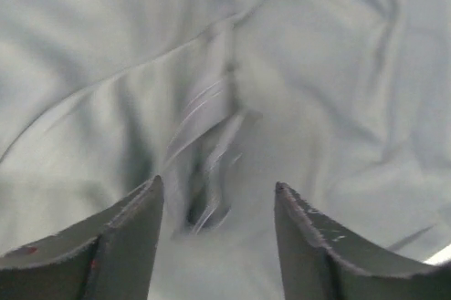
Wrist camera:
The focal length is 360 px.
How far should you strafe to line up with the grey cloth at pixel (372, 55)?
115 millimetres right
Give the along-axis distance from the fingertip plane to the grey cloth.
155 millimetres
